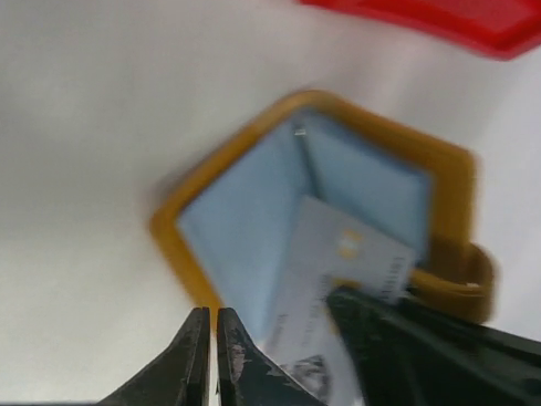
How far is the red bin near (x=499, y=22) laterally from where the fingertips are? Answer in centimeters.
right: 10.8cm
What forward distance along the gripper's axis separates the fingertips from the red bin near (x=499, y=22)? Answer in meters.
0.101m
